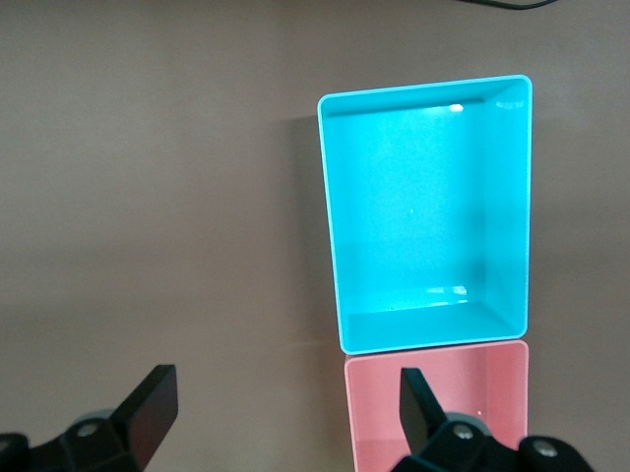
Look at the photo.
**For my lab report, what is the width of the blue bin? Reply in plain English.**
25.6 cm, roughly.

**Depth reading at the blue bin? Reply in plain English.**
Around 53.7 cm.

